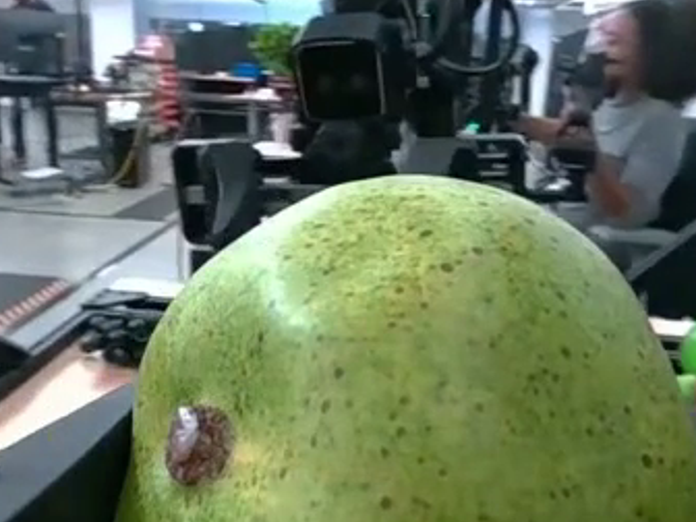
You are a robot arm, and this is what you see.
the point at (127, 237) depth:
4247 millimeters
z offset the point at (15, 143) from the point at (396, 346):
5070 millimeters
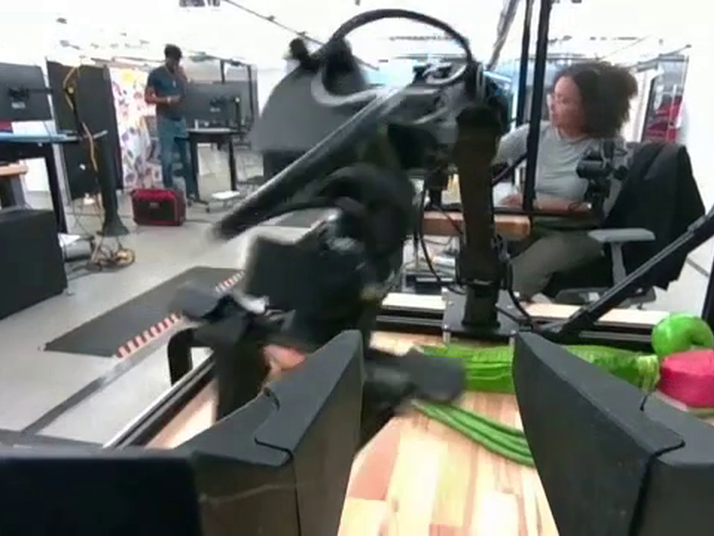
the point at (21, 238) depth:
3041 millimeters
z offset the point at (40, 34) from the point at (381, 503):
4412 millimeters
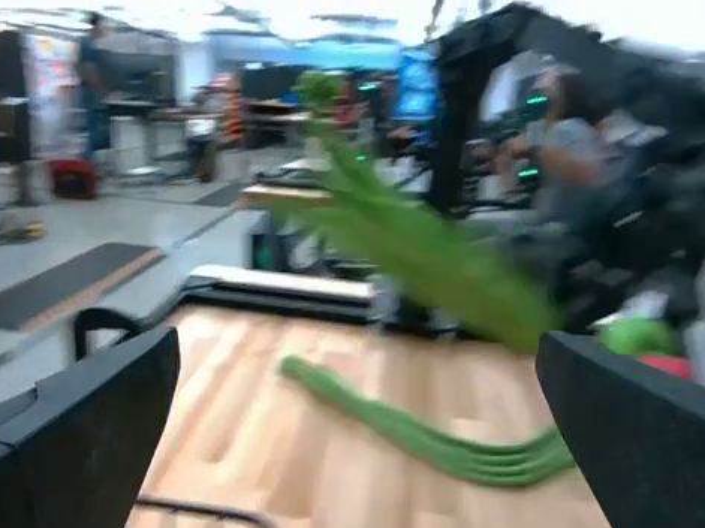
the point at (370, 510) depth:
407 millimeters
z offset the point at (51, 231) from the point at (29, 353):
1649 millimeters
